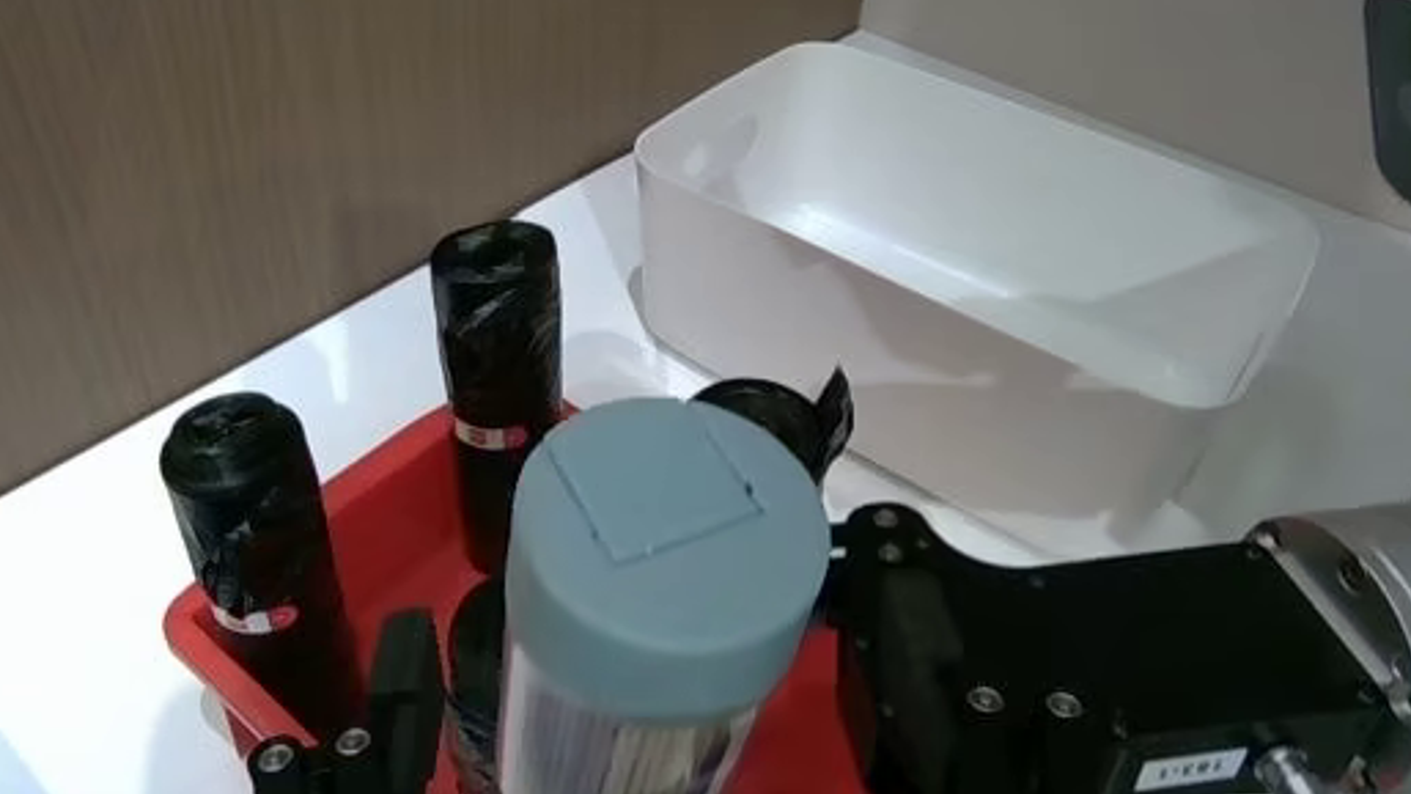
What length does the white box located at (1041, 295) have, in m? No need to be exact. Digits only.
0.32

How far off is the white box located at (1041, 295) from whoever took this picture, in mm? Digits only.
632

